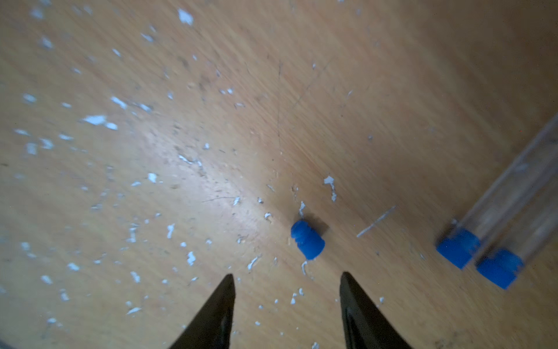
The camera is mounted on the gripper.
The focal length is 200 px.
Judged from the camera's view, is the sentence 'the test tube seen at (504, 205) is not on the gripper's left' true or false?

True.

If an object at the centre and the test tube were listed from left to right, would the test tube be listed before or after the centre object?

After.

